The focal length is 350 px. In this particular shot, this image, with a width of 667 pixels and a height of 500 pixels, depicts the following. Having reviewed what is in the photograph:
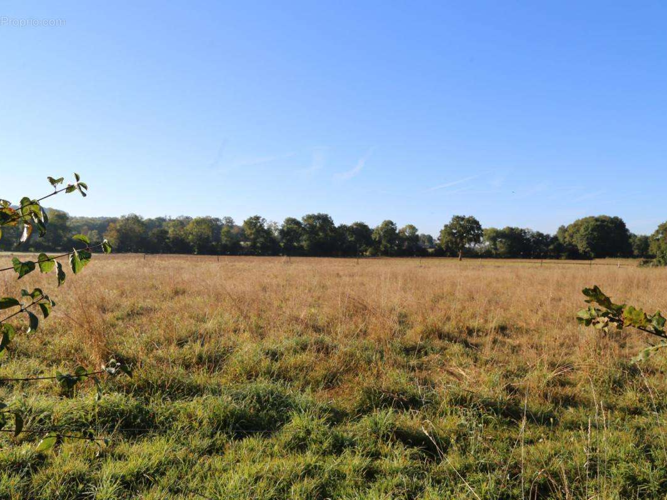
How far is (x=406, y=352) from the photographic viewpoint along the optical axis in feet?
18.2

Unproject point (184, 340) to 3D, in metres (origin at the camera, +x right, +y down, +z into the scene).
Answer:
(-2.33, 1.42, 5.54)

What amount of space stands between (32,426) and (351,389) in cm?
307

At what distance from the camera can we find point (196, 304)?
7.77 meters

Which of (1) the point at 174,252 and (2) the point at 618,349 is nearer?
(2) the point at 618,349

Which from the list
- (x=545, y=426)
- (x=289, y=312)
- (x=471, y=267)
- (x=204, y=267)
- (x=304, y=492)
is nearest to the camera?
(x=304, y=492)

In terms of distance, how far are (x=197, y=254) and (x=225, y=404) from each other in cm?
6251

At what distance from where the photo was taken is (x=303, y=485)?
104 inches

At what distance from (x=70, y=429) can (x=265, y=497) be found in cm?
197

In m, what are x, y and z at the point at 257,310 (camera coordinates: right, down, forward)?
(-1.52, 1.20, 7.02)

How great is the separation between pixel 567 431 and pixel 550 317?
4652 mm

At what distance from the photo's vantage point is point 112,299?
316 inches

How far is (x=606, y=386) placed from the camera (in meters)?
4.40

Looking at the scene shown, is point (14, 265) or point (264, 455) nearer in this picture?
point (14, 265)

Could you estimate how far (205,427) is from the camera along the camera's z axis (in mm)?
3340

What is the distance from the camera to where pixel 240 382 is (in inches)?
169

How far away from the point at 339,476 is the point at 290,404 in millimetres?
1082

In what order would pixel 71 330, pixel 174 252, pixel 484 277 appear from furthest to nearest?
1. pixel 174 252
2. pixel 484 277
3. pixel 71 330

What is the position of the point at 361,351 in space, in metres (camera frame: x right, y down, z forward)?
(0.40, 1.48, 5.14)

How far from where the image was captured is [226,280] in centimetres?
1135

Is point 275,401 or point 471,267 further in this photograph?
point 471,267

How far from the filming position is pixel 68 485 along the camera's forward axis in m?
2.56

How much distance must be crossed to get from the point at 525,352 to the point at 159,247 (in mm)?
65762
